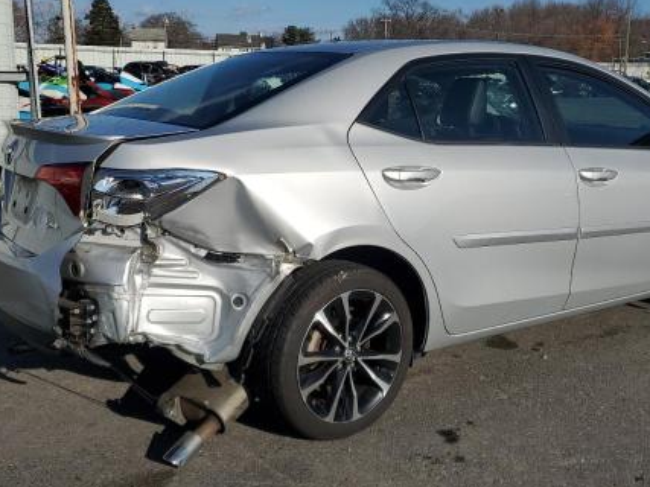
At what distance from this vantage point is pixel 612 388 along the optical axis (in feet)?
12.9

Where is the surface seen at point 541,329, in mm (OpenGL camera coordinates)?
(1288, -512, -4818)

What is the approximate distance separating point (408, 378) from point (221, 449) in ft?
3.75

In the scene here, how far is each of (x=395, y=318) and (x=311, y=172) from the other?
2.47 feet

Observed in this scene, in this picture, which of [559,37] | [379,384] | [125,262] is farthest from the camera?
[559,37]

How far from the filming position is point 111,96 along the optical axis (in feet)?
59.0

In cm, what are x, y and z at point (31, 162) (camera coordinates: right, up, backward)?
(-117, 33, -331)

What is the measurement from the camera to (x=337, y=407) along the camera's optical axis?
339cm

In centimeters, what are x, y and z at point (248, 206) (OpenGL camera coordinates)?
(-28, 14, -303)

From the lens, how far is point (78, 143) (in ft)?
10.2

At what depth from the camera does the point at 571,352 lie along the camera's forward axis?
14.6 feet

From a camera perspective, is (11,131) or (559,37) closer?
(11,131)

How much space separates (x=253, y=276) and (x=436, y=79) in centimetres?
136

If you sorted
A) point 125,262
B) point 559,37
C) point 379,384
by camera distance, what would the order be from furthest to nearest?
1. point 559,37
2. point 379,384
3. point 125,262

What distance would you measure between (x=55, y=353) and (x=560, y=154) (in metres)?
2.47

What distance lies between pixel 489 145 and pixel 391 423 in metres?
1.34

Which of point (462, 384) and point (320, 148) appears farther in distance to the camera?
point (462, 384)

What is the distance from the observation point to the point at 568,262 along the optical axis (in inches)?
157

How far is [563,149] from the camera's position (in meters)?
3.97

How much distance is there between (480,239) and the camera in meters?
3.63

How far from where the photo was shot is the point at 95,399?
3850mm

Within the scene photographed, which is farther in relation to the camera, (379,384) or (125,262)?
(379,384)

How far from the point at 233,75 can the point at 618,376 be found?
244 centimetres
